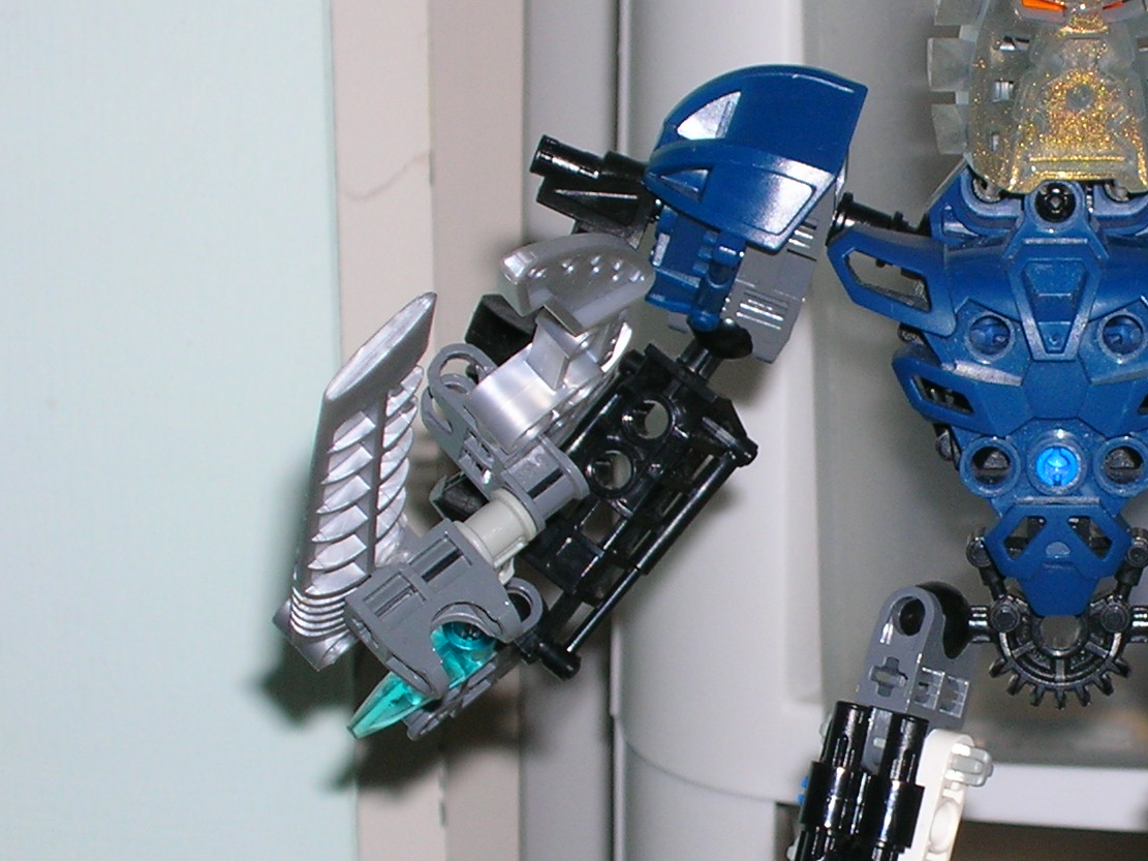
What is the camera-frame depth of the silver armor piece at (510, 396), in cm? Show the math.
Edge pixels: (623, 320), (476, 487)
Physical span across the line of sight ≈ 2.7 cm
Span in the image = √((623 - 476)² + (487 - 320)²) = 222 px
Focal length ≈ 5860 px
Distance = focal length · physical span / span in the image = 5860 · 2.7 / 222 = 71.3 cm
